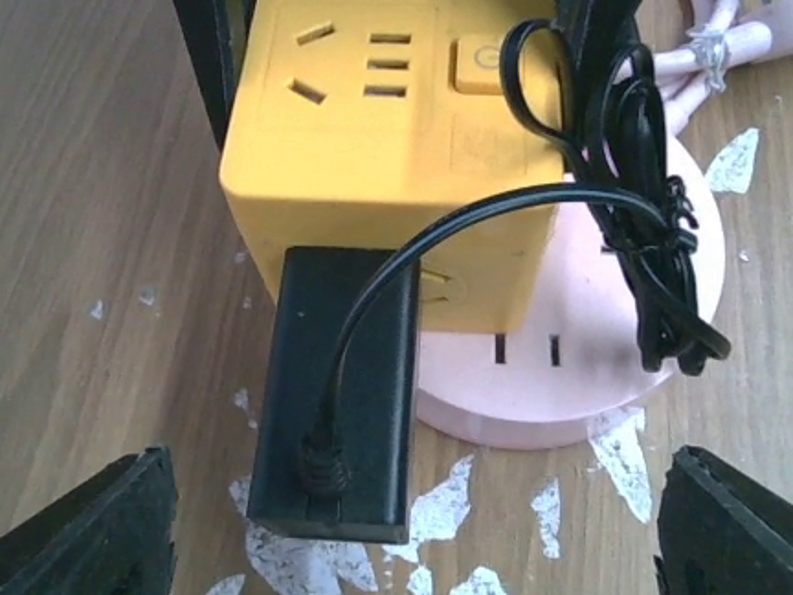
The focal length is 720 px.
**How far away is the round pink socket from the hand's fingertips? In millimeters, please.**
79

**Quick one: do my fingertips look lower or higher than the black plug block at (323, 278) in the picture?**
lower

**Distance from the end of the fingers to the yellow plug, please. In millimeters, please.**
63

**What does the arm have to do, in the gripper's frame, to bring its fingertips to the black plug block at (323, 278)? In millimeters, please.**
16 to the left, 10 up and 42 forward

